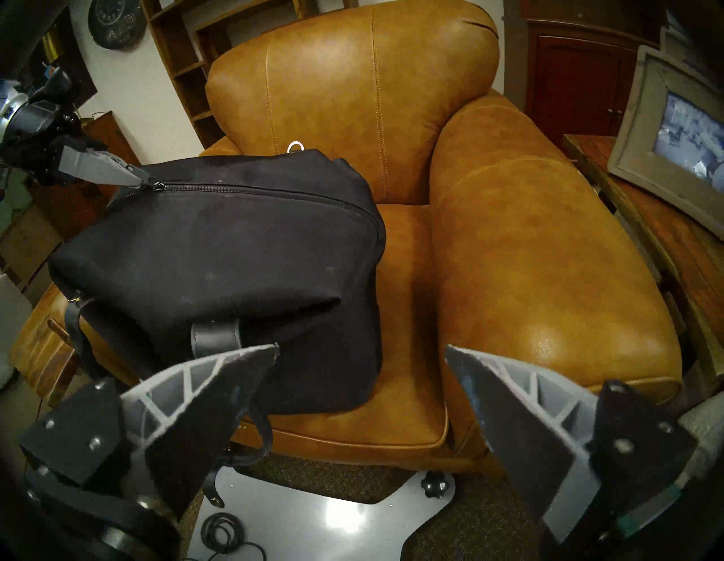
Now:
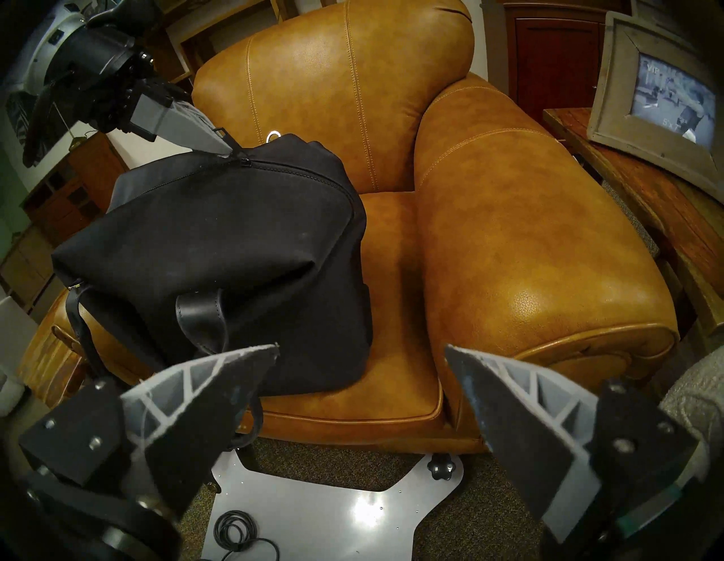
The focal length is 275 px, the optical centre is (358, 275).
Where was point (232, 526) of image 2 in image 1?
[220, 528]
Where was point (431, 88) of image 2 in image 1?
[453, 103]
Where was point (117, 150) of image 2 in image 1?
[124, 135]
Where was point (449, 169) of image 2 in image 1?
[471, 193]
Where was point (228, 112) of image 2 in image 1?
[241, 109]
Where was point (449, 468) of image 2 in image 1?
[442, 487]
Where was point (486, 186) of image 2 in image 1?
[511, 218]
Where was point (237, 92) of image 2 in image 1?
[253, 90]
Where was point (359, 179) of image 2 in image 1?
[372, 189]
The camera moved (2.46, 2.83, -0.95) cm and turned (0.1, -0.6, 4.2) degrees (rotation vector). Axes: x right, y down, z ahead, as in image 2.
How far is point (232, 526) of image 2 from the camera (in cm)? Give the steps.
Same point in image 1: (220, 528)
Lens distortion: too large to triangulate
Estimated depth ≈ 58.7 cm
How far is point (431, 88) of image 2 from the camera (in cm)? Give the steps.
Same point in image 1: (453, 103)
Lens distortion: too large to triangulate
Estimated depth ≈ 62.4 cm
